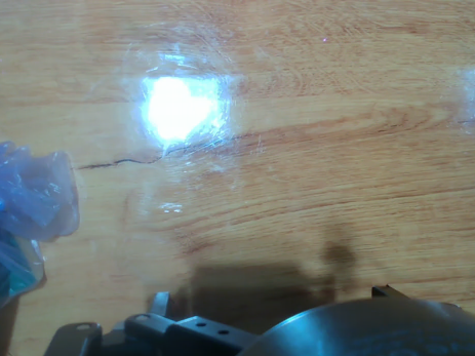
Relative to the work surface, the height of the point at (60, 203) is 3.5 cm.
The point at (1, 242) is 5.3 cm above the work surface.
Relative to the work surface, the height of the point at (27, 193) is 7.2 cm.
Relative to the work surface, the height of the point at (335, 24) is 0.0 cm.
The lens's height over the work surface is 42.4 cm.
